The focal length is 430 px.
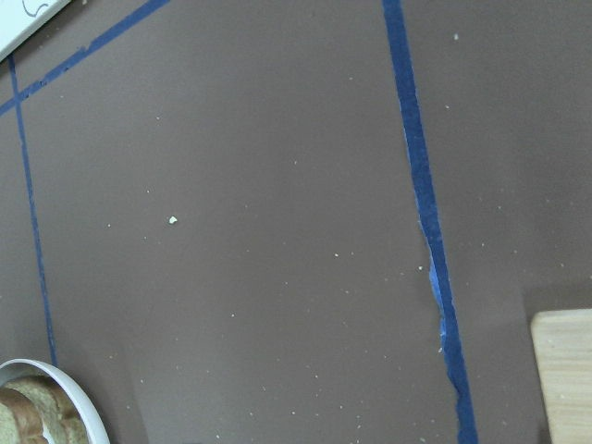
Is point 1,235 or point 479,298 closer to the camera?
point 479,298

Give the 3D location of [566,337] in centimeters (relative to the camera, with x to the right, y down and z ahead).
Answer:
(10.9, 4.7, 17.3)

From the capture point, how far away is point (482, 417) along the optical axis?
208 mm

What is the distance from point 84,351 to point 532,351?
37.3cm

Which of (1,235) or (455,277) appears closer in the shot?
(455,277)

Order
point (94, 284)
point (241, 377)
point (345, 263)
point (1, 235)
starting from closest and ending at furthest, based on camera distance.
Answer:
1. point (345, 263)
2. point (241, 377)
3. point (94, 284)
4. point (1, 235)

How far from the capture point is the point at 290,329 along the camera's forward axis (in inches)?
10.56

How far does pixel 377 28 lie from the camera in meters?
0.23

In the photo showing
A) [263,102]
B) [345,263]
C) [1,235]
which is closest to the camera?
[345,263]

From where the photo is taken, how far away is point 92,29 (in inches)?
14.32

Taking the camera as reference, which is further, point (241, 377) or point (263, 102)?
point (241, 377)

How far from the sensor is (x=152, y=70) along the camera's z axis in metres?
0.33

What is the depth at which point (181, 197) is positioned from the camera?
0.32 meters

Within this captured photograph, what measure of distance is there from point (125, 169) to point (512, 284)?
0.962ft

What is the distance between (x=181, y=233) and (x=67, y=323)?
188 millimetres

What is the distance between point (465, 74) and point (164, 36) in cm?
22.2

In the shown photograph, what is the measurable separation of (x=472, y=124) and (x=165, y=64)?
225 millimetres

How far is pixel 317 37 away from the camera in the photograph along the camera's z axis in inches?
9.69

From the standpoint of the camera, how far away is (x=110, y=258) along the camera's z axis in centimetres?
36.8

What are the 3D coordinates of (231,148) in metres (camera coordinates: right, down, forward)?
(-0.044, -0.048, 0.287)

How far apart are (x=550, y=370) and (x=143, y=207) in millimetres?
289

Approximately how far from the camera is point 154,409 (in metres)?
0.35

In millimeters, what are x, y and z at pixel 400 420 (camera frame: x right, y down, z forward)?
(56, 108, 232)
